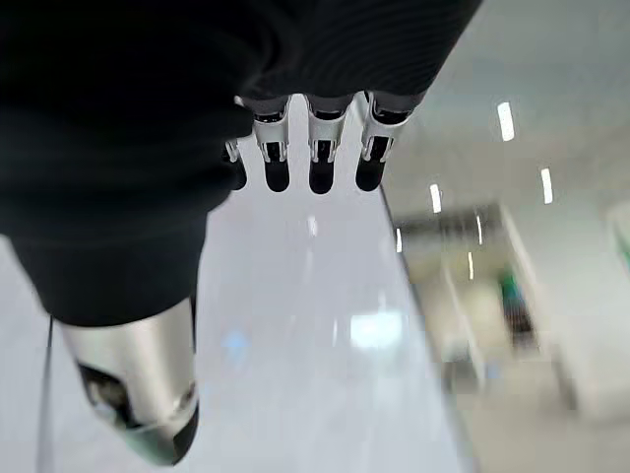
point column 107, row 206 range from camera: 5.5 cm
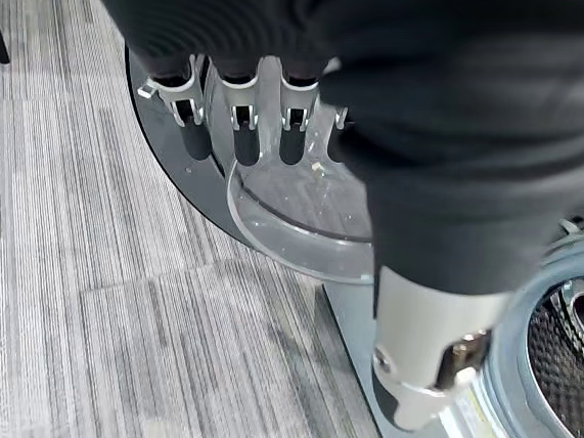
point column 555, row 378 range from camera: 42.3 cm
